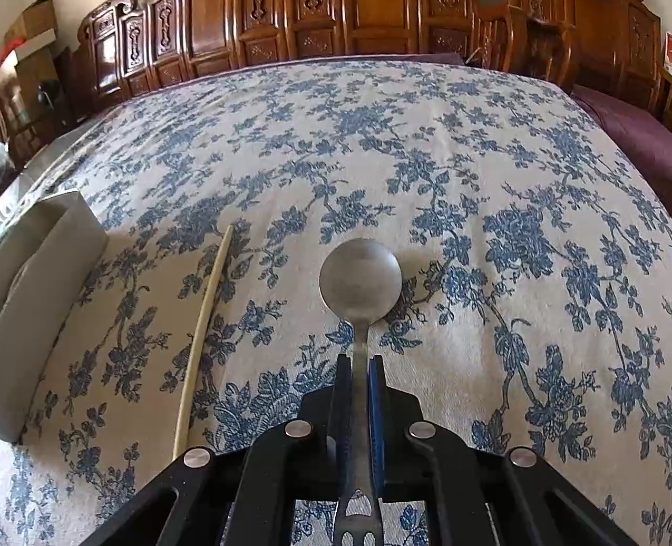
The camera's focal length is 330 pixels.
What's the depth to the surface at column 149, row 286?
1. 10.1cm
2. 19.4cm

2

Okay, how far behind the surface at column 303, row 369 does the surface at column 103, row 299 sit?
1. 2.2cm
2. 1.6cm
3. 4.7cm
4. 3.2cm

3

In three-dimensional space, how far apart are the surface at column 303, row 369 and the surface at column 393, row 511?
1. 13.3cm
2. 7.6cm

2

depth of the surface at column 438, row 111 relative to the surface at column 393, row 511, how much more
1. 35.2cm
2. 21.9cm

2

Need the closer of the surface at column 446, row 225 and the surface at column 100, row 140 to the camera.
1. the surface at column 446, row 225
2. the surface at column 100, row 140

1

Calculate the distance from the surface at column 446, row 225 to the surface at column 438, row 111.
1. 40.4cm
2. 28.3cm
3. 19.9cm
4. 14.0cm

3

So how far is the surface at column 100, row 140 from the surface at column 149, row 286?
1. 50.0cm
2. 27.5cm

1

